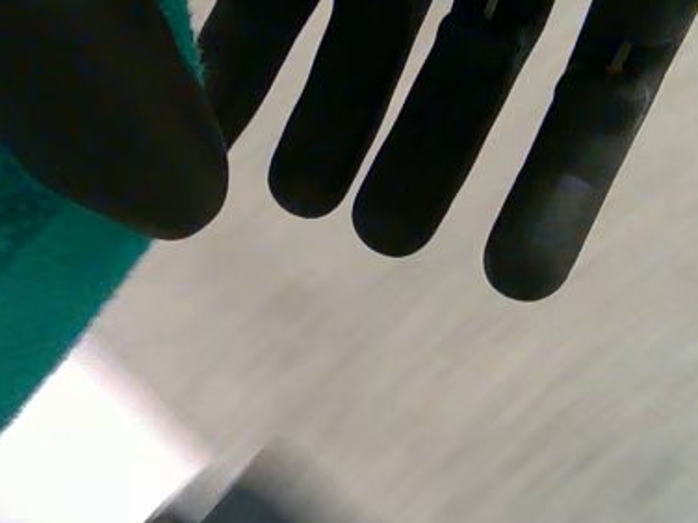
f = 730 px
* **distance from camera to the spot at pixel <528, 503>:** 61 cm
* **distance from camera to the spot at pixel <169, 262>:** 59 cm
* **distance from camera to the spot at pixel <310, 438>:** 61 cm
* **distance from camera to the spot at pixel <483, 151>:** 57 cm
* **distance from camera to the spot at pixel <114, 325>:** 60 cm
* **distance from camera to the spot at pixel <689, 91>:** 56 cm
